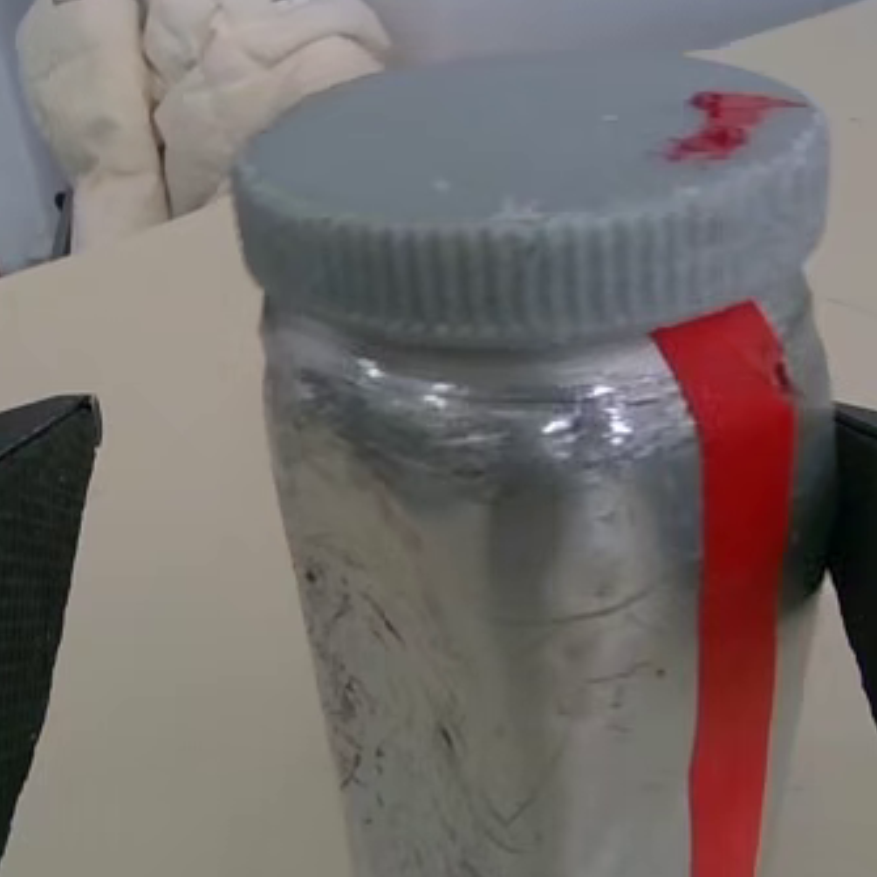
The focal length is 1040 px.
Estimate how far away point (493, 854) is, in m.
0.092
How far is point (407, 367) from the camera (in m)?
0.072
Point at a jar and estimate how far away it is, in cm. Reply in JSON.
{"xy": [556, 582], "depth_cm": 7.4}
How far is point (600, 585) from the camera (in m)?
0.074
